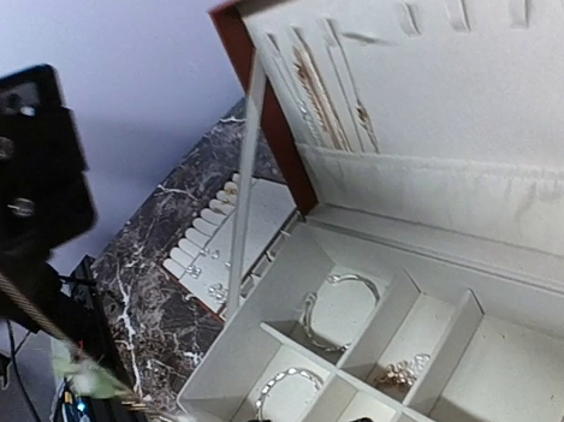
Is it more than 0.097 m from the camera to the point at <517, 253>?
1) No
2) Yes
2
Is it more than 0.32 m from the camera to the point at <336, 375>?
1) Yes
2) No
2
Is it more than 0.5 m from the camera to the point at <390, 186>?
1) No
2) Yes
1
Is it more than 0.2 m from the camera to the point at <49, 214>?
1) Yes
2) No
2
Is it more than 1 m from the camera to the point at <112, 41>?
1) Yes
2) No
2
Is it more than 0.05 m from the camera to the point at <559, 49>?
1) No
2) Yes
2
